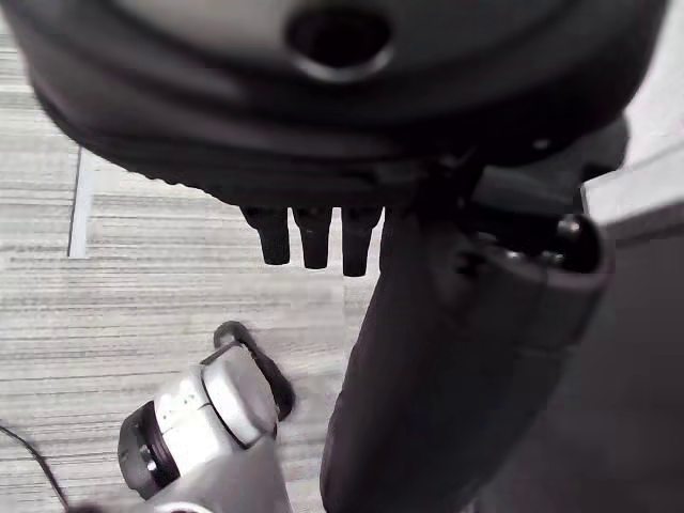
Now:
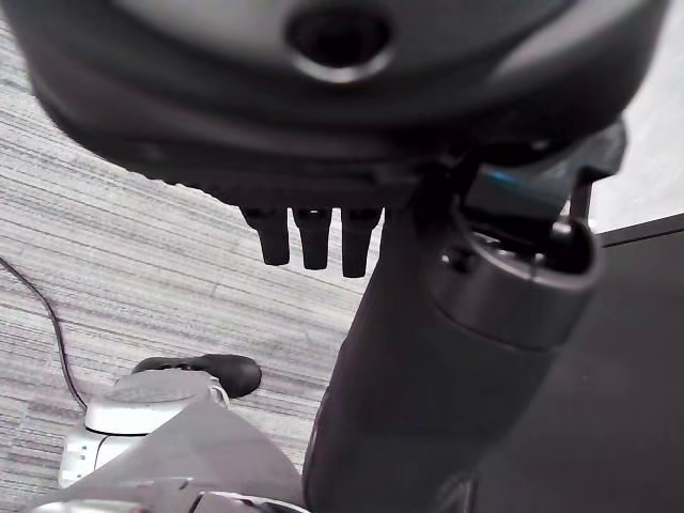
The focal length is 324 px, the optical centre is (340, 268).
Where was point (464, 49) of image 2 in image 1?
on the gripper
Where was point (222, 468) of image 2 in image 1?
out of view
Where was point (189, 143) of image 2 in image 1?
on the gripper
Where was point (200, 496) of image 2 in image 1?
out of view
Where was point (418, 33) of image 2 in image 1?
on the gripper
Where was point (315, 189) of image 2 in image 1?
on the gripper
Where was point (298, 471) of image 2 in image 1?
out of view
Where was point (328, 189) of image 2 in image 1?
on the gripper
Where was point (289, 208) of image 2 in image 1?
on the gripper
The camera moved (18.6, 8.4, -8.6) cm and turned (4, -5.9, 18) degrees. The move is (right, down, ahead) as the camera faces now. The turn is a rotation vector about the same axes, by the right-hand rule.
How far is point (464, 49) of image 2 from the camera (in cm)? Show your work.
Match in image 1: it moves with the camera, so can't triangulate
Estimated depth: about 4.0 cm
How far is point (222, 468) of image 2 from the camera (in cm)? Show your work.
Match in image 1: out of view, so can't triangulate
Estimated depth: about 8.4 cm
